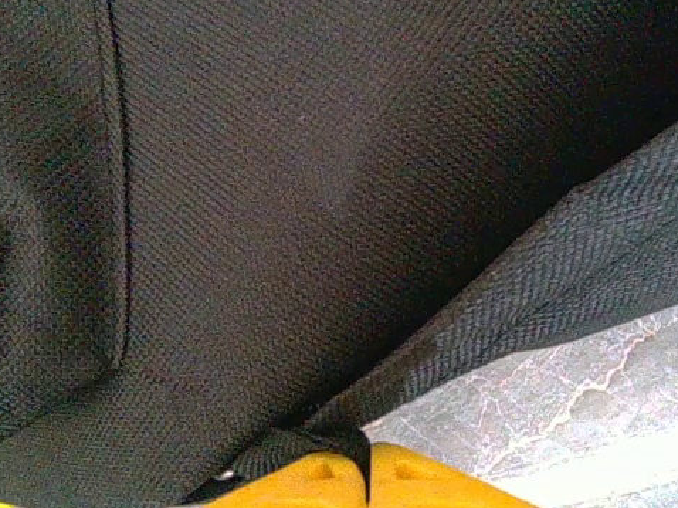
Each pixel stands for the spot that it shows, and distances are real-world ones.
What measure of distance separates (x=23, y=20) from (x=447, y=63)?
0.082 m

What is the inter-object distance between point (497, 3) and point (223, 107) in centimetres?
5.4

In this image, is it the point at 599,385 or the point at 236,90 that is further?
the point at 599,385

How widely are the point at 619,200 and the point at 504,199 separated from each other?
0.026 metres

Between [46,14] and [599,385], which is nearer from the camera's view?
[46,14]

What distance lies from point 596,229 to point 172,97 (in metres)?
0.081

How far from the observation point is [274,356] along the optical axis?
0.375 ft

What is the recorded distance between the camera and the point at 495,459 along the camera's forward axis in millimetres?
214

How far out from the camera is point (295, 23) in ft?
0.338

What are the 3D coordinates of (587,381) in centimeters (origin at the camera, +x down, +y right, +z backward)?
(4.6, 9.0, -19.4)

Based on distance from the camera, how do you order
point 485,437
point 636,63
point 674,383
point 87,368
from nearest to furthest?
point 636,63
point 87,368
point 674,383
point 485,437

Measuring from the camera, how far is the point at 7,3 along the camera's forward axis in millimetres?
110

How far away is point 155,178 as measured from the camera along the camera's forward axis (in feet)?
0.367

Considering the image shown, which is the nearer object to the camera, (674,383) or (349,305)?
(349,305)

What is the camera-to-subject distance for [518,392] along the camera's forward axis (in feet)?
0.678

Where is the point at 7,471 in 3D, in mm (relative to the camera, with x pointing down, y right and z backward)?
(53, -80, -137)

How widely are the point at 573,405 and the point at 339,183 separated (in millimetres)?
142

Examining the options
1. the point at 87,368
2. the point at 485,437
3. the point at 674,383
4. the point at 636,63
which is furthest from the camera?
the point at 485,437

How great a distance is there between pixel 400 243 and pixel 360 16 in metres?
0.043

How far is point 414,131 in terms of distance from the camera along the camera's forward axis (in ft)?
0.338

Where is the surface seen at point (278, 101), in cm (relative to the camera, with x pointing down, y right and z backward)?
(-2.9, -1.1, -10.6)

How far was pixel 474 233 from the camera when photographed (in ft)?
0.353

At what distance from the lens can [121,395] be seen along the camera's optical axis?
0.397ft
